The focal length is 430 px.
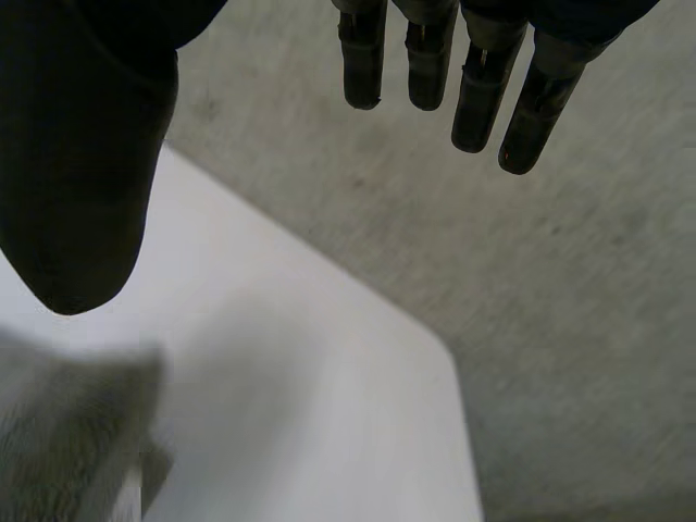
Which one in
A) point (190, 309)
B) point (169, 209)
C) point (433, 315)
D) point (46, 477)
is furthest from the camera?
point (433, 315)

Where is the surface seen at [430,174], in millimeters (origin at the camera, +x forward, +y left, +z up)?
(519, -104, 100)

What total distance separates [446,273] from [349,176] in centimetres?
17.9

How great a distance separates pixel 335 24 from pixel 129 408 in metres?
0.426

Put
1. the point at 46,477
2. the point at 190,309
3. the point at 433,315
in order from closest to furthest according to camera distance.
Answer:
the point at 46,477
the point at 190,309
the point at 433,315

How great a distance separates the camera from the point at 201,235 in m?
0.436

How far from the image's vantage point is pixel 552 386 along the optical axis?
1.999ft

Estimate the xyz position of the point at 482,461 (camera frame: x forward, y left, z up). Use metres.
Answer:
(0.684, -0.222, -0.328)

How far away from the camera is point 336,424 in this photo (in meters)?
0.334

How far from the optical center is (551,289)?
21.79 inches

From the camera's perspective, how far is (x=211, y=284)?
1.248ft

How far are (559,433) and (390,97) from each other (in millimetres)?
546

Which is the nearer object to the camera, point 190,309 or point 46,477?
point 46,477

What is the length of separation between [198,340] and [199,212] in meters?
0.196

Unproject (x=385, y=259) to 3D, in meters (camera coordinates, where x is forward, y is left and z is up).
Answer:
(0.568, -0.055, -0.003)

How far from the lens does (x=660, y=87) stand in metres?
0.449

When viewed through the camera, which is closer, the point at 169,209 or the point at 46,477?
the point at 46,477

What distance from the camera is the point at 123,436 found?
229mm

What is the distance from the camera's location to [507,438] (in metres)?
0.658

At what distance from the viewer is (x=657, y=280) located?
20.81 inches

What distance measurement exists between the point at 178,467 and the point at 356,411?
0.163 metres

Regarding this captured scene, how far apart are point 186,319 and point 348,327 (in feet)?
0.613
